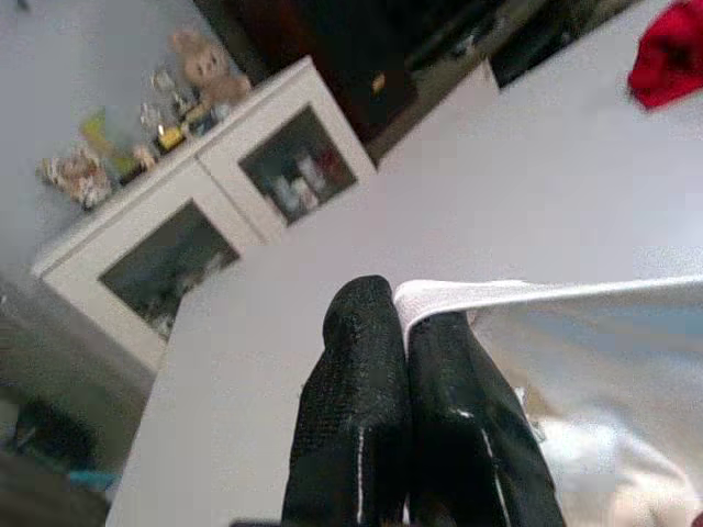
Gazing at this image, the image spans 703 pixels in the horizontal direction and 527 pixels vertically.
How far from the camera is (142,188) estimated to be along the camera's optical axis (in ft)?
3.075

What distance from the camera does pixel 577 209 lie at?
0.435m

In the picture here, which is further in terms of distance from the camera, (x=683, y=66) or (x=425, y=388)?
(x=683, y=66)

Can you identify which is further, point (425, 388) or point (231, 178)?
point (231, 178)

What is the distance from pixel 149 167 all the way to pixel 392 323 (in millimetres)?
1255

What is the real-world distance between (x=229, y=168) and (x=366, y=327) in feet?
3.384

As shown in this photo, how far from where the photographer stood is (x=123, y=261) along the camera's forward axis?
0.942 meters

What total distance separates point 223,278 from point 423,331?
0.779 metres

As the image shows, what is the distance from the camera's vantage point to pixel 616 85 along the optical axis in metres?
0.569

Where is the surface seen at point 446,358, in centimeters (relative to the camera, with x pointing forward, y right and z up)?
(6.5, 1.3, -1.4)

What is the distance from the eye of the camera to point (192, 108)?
1303 mm

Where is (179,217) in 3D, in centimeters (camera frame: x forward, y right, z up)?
(99.1, -39.9, 9.7)

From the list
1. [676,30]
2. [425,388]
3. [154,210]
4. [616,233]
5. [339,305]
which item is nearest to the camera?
[425,388]

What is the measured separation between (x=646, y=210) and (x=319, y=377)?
410 mm

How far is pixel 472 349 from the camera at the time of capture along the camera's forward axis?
68 mm

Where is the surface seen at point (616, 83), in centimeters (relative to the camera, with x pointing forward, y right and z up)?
(57.1, 32.8, 22.7)

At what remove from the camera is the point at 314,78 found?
113.6 centimetres

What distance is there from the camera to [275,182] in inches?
46.91

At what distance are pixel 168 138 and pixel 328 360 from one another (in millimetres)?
1296

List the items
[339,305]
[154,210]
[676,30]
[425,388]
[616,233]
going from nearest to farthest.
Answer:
[425,388], [339,305], [616,233], [676,30], [154,210]

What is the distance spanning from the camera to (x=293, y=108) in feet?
3.636

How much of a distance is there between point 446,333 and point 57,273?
3.307ft

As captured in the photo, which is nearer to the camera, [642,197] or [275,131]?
[642,197]
